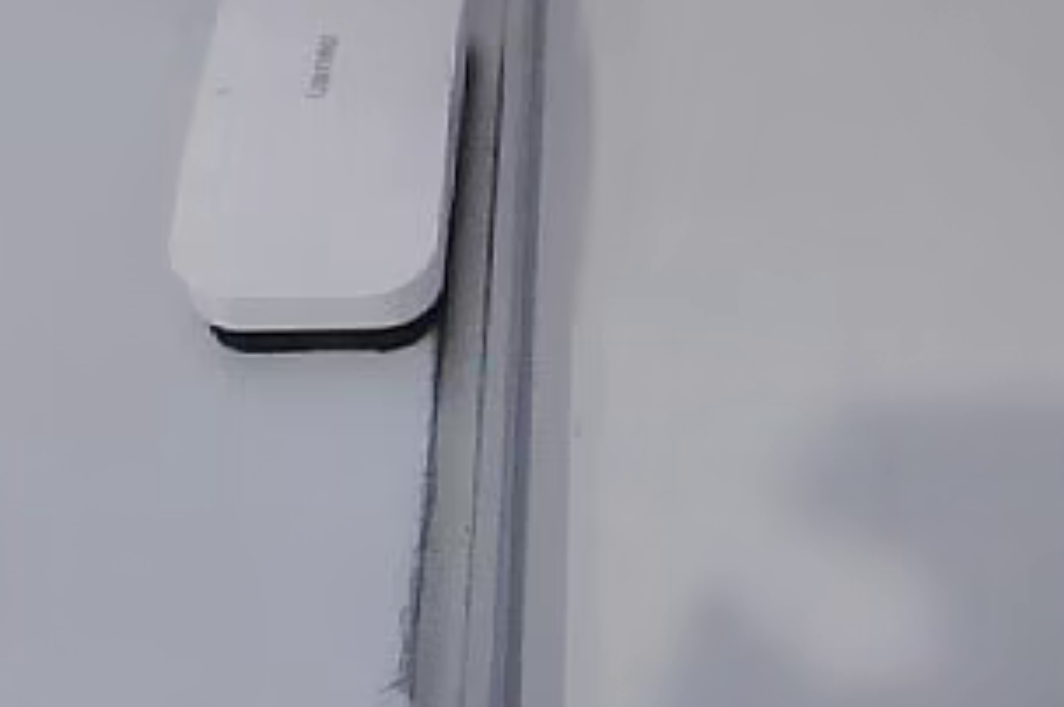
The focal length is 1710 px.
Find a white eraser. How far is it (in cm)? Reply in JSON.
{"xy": [316, 169], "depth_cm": 39.7}
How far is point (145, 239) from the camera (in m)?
0.429
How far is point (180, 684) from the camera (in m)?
0.353
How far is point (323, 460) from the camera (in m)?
0.385
